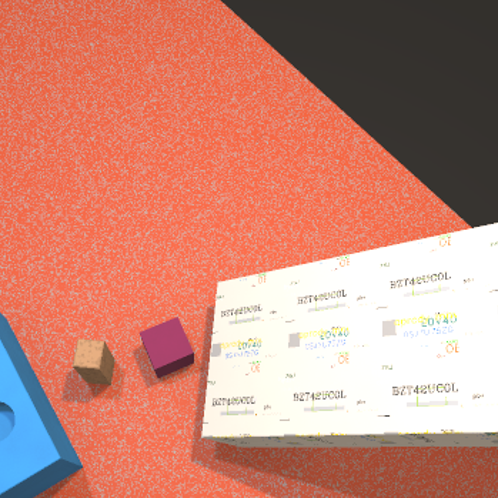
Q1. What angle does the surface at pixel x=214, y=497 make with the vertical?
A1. 90°

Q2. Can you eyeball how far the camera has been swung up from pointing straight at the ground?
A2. 26°

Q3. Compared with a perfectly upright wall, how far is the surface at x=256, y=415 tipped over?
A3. 51°

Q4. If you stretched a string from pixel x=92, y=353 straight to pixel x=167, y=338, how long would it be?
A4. 5.5 cm

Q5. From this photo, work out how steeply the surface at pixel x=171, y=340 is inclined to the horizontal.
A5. 0°

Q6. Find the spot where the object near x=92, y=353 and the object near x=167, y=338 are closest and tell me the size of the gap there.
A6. 2.4 cm

